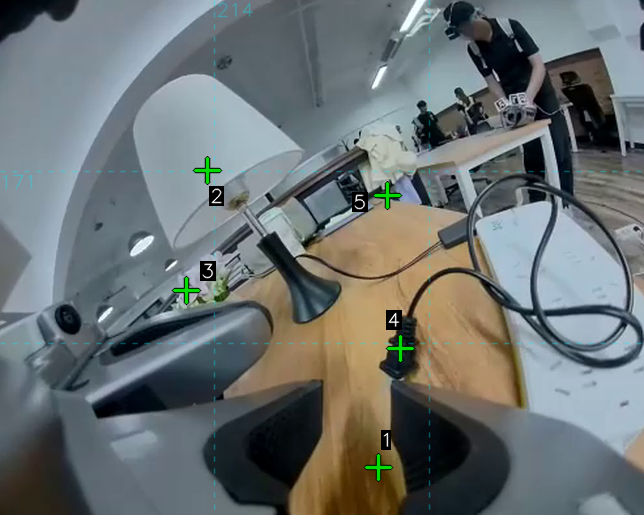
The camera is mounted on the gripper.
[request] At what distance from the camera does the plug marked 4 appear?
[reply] 0.126 meters
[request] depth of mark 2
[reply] 0.174 meters
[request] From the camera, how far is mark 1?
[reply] 0.079 meters
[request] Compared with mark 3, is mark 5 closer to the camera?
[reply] no
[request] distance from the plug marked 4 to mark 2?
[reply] 0.226 meters
